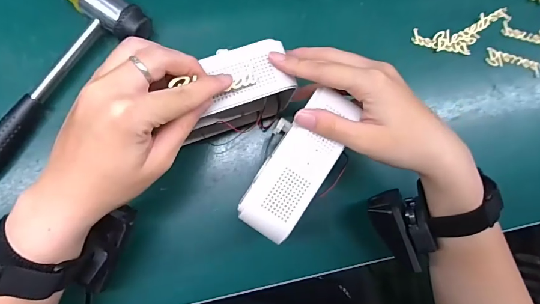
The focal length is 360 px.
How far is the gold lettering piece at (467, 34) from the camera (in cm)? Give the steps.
Edge pixels: (411, 41), (510, 19)
Real size ≈ 11.1 cm
Size in the image = √((510 - 411)² + (41 - 19)²) = 101 px
Depth = focal length · real size / size in the image = 360 · 11.1 / 101 = 39.6 cm
